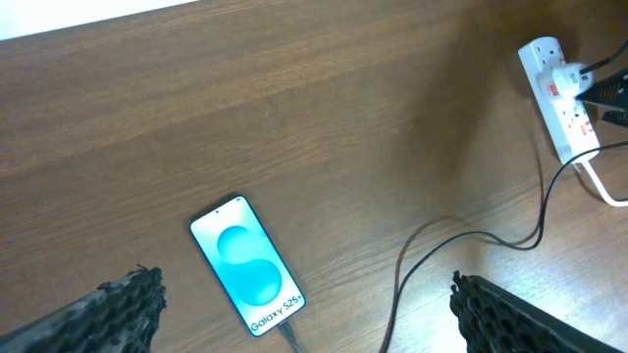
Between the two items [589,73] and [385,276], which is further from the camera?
[589,73]

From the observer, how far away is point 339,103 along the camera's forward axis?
0.443 m

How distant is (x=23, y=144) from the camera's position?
1.158ft

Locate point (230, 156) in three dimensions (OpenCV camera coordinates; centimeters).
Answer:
(-10.7, -2.7, 40.1)

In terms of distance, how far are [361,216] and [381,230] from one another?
34 millimetres

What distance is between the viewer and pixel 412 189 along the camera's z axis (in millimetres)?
452

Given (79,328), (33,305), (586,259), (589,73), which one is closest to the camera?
(79,328)

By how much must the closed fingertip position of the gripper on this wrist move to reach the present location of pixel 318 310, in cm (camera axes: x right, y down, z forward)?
(0.5, 13.4, 30.7)

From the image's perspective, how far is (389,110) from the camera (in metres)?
0.459

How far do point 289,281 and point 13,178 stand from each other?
33.0 cm

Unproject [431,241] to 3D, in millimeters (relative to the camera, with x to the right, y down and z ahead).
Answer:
(163, 91, 449)

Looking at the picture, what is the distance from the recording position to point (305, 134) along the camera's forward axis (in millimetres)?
427

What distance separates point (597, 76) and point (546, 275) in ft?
1.205

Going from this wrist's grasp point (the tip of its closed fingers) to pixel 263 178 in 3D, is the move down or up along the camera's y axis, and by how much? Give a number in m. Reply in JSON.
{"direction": "up", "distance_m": 0.032}

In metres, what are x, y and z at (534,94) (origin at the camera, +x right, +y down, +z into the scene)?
(0.363, -0.138, 0.523)

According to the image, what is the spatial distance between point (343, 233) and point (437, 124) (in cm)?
21.8

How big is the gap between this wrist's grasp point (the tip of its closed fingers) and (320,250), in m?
0.322

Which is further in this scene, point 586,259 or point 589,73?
point 586,259

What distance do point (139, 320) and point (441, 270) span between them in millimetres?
434

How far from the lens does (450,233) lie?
0.457 m

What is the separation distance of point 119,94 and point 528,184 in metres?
0.595

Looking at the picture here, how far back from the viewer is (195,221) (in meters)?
0.375

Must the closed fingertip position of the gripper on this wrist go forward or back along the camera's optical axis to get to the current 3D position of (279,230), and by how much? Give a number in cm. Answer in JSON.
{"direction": "forward", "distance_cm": 30.8}

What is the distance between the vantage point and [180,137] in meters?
0.391

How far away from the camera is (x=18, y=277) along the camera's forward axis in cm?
33.7

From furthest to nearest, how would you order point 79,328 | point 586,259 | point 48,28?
point 586,259, point 48,28, point 79,328

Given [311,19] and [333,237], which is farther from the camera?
[311,19]
